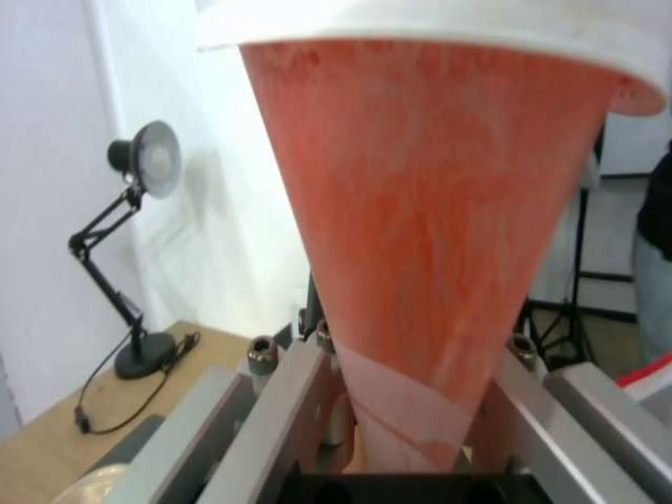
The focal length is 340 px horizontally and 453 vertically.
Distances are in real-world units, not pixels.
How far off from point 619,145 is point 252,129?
7.401 feet

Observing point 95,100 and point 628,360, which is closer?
point 95,100

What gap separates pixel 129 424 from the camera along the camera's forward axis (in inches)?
27.42

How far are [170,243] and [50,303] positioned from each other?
14.38 inches

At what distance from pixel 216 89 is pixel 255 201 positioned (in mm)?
217

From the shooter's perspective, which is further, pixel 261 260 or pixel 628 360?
pixel 628 360

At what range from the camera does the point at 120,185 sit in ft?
3.417

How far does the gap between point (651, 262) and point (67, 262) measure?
5.217 ft

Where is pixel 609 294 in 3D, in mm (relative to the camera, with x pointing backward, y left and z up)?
(-2303, -1850, -214)

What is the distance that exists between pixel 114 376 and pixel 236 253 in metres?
0.375

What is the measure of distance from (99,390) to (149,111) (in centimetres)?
55.0

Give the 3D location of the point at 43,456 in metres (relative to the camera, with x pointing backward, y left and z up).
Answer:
(-0.654, 0.570, -0.295)

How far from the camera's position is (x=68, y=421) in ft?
2.374

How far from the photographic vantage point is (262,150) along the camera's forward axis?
2.550 ft

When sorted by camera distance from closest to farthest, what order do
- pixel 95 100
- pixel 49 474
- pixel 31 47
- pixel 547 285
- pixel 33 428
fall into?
pixel 49 474 → pixel 33 428 → pixel 31 47 → pixel 95 100 → pixel 547 285

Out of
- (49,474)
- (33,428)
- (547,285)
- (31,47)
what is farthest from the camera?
(547,285)

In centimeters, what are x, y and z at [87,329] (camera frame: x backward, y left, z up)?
(-105.1, 77.8, -18.0)

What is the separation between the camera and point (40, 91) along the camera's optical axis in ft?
2.850

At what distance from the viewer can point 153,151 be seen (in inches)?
27.65

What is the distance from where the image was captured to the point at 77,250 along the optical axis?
84.6 cm

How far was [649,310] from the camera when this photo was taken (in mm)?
877

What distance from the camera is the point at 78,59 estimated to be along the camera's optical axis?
3.031 feet

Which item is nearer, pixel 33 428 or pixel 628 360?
pixel 33 428
